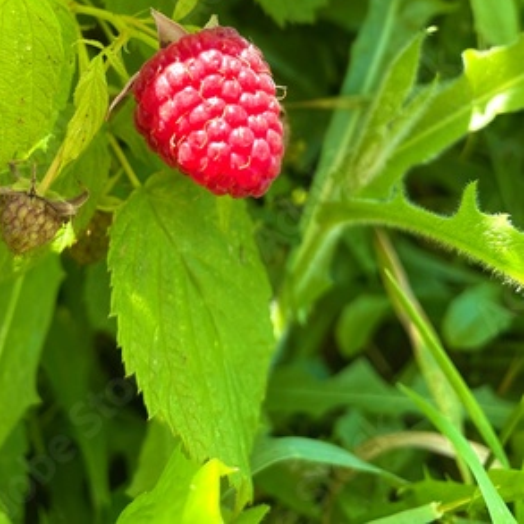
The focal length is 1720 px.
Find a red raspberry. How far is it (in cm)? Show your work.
Position in the image: (213, 111)
Opposite edges: (174, 42), (260, 194)
Span in the image = sqrt((260 - 174)**2 + (194 - 42)**2) = 175 px
Actual span ~ 2.2 cm
Distance = focal length * actual span / span in the image = 1720 * 2.2 / 175 = 21.6 cm
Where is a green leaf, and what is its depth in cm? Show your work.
Position in the image: (192, 315)
Opposite edges: (163, 176), (224, 462)
Span in the image = sqrt((224 - 163)**2 + (462 - 176)**2) = 292 px
Actual span ~ 3.9 cm
Distance = focal length * actual span / span in the image = 1720 * 3.9 / 292 = 23.0 cm
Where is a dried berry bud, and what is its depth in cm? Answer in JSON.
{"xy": [31, 217], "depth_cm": 21.3}
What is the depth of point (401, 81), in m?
0.28
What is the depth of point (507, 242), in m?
0.24
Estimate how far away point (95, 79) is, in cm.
21.6
